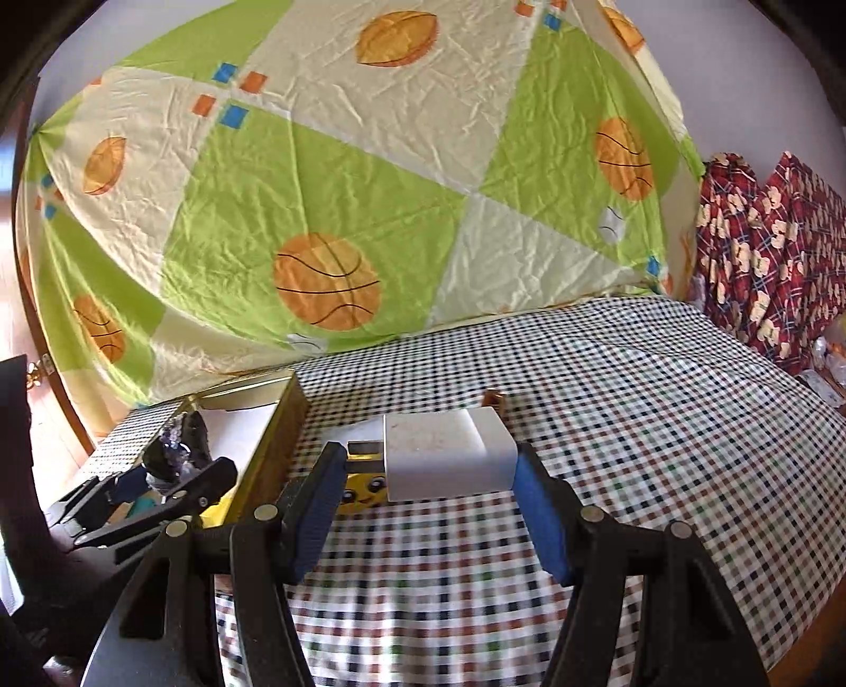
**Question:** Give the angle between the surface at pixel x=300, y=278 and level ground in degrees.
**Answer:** 88°

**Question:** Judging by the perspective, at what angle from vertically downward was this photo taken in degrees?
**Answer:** 67°

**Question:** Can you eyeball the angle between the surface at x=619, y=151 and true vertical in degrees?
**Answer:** 4°

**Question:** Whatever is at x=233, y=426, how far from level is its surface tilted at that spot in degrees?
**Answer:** 3°

